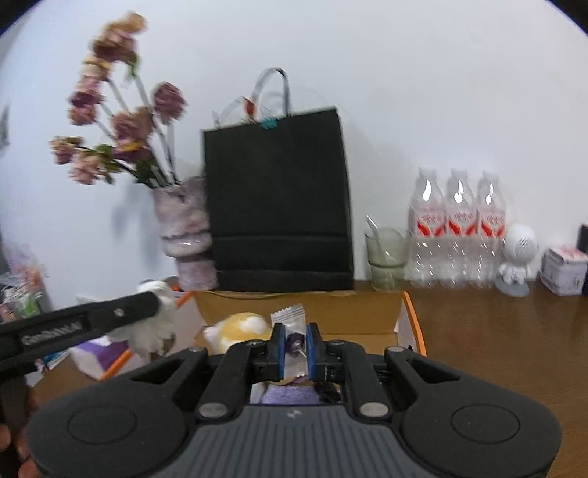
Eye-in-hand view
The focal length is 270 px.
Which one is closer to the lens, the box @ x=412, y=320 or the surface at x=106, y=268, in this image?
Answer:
the box @ x=412, y=320
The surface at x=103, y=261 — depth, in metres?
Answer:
0.821m
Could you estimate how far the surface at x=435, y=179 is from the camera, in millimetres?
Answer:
419mm
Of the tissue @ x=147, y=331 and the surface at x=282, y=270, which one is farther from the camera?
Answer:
the surface at x=282, y=270
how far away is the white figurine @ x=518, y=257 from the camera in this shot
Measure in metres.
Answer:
0.383m
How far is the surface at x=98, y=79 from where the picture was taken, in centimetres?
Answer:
31.1cm
